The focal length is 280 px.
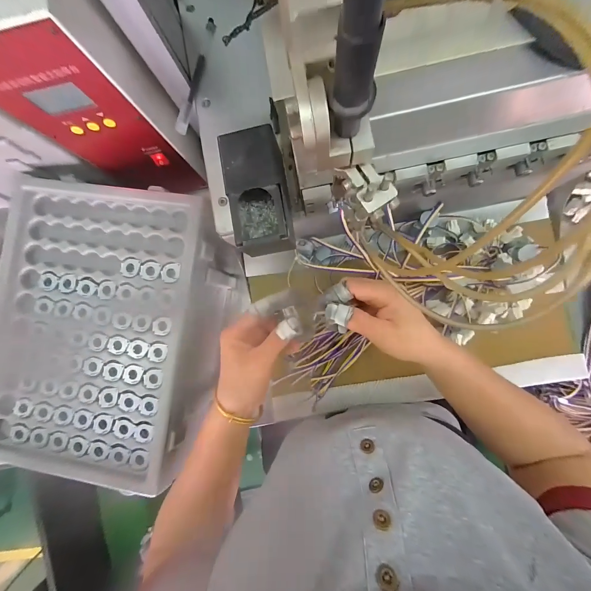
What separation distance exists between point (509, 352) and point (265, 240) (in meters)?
0.44

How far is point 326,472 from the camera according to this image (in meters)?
0.24

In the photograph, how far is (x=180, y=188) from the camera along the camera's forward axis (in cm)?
57.1

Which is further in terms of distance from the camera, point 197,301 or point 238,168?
point 197,301

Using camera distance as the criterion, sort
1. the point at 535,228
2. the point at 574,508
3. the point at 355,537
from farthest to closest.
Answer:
the point at 535,228
the point at 574,508
the point at 355,537

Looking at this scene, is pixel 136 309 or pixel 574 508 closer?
pixel 574 508

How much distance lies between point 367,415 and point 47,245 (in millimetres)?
489

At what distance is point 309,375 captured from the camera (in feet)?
1.40

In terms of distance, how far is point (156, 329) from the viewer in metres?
0.38

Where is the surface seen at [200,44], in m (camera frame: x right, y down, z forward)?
(-0.116, -0.309, 0.346)

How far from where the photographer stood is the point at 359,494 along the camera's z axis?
21.7 centimetres

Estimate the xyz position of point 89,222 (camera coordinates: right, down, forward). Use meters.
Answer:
(-0.297, -0.105, 0.405)

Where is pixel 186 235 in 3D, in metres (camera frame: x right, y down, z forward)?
(-0.146, -0.081, 0.377)

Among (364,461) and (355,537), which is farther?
(364,461)

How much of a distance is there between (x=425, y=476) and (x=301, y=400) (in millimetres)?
225

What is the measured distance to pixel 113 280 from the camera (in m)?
0.40

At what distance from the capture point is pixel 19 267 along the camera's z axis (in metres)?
0.41

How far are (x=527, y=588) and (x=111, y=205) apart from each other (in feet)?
1.79

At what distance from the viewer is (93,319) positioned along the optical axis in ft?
1.29

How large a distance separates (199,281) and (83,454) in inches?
11.01

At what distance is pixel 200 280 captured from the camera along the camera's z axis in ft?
1.27

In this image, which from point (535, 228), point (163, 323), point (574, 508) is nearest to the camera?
point (574, 508)

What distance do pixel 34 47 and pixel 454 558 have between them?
0.48m
